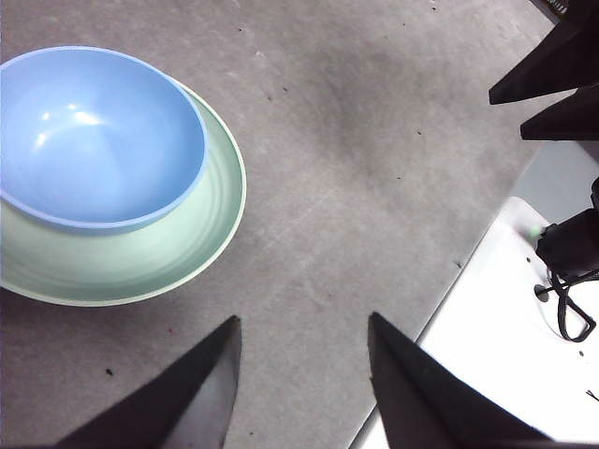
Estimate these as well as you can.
[request] Can you see whether the point at (328,298) or the point at (48,329) is farther from the camera?
[reply] The point at (328,298).
[request] Given the point at (368,425) and the point at (352,70), return the one closer to the camera.
[reply] The point at (368,425).
[request] Ranking the point at (266,139) and the green plate at (201,234) by distance from the camera, which comes out farther?
[reply] The point at (266,139).
[request] Estimate the distance from the camera to the blue bowl at (94,136). Answer in meters.
[reply] 0.294 m.
[request] Does the point at (178,120) or the point at (360,335) sit farther from the camera?
[reply] The point at (360,335).
[request] Give the 3D distance separating the blue bowl at (94,136) and the green plate at (201,234). Answer in meters.
[reply] 0.099 m.
